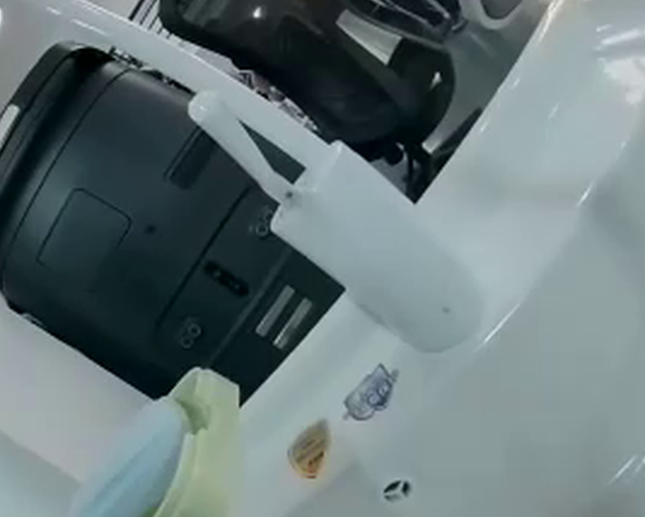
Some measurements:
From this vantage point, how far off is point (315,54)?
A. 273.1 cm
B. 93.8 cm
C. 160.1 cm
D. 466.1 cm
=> B
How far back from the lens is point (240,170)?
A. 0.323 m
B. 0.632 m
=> B
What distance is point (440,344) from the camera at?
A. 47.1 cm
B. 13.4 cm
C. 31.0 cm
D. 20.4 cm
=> D
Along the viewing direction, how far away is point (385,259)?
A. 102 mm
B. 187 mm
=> B
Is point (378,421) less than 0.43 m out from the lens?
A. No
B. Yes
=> B
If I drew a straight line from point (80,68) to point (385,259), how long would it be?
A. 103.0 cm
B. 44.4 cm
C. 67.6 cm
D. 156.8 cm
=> C
